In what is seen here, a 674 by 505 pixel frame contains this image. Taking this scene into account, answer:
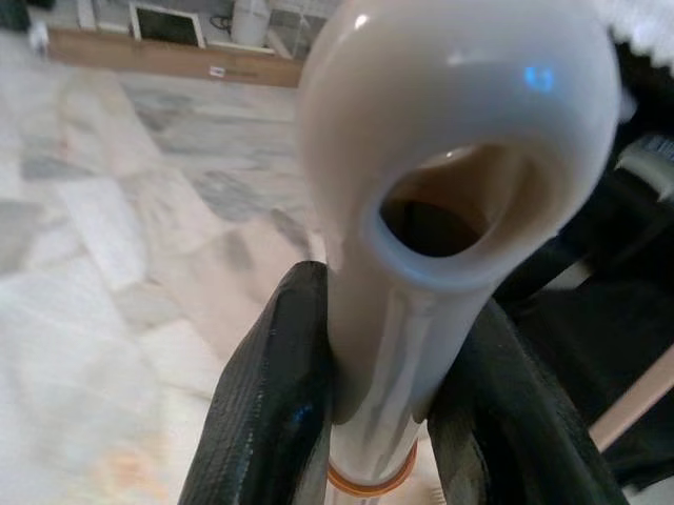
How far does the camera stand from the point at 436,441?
0.075 m

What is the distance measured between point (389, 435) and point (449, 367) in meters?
0.021

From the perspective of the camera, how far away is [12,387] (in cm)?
72.1

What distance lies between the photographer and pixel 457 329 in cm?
6.1

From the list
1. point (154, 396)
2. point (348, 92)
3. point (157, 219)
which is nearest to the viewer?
point (348, 92)

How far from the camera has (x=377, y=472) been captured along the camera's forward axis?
94mm

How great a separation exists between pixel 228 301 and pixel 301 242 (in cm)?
27.9

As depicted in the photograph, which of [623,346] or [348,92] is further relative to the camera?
[623,346]

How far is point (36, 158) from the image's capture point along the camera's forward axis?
104.2 centimetres

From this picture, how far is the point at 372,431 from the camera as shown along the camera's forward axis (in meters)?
0.078

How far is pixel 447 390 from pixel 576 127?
0.045 m

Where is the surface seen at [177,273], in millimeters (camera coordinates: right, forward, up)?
(-363, 944, -49)

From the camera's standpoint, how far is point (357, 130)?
0.063m

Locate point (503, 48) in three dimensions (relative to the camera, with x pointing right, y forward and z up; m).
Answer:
(0.022, 0.057, 0.027)

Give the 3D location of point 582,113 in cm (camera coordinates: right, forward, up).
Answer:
(3.5, 6.3, 2.0)

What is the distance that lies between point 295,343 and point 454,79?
0.142ft

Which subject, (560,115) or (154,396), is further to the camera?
(154,396)

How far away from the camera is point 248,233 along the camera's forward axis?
109.7 cm

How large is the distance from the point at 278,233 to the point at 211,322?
33.0cm

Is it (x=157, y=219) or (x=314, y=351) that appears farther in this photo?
(x=157, y=219)

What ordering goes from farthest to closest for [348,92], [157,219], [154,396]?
[157,219]
[154,396]
[348,92]

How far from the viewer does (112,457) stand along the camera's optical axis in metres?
0.688

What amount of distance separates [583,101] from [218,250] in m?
1.016
